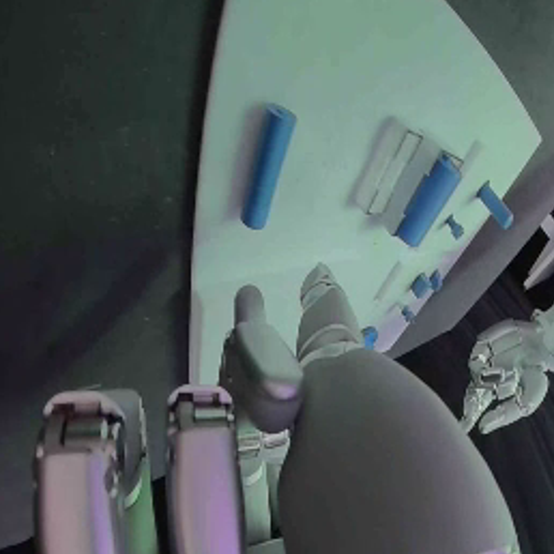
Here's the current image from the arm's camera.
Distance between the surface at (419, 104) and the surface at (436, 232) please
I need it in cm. 14.8 cm
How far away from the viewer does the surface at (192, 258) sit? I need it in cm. 16.3 cm
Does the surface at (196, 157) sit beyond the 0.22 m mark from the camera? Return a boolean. false
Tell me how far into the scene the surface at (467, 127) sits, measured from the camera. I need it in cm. 19.7 cm
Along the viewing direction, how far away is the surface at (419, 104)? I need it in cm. 16.4 cm
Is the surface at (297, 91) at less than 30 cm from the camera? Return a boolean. true
